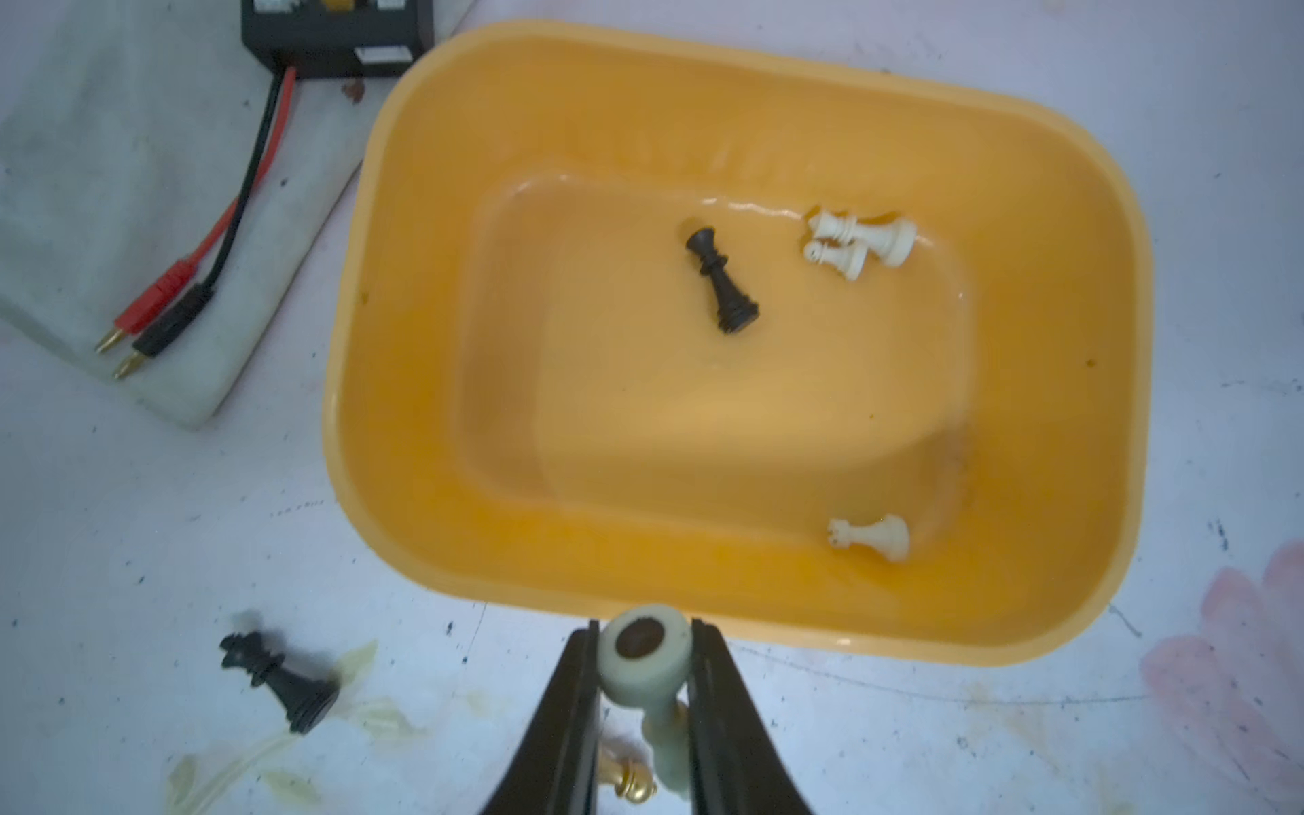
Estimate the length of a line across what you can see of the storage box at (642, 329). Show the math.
Actual span ≈ 24.4 cm
Endpoints: (340, 287), (1149, 402)
Span in pixels = √((1149 - 340)² + (402 - 287)²) = 817 px
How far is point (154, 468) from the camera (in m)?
0.189
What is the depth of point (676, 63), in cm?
14.4
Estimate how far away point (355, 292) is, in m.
0.132
